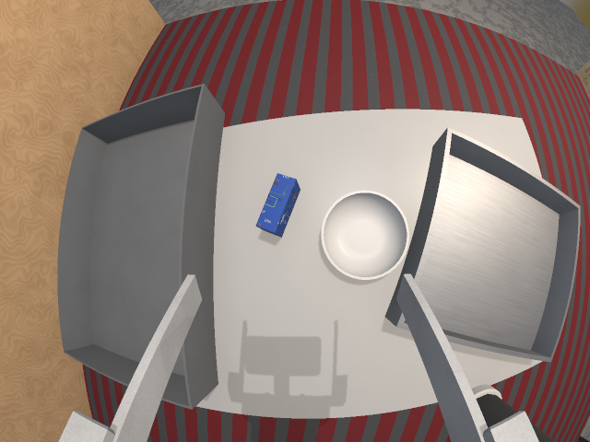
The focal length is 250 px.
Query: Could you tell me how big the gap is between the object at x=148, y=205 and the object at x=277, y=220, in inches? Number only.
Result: 2.8
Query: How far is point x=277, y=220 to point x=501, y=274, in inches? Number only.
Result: 12.3
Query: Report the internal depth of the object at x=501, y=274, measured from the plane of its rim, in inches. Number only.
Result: 1.9
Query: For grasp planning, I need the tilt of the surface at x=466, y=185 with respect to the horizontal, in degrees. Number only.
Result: 0
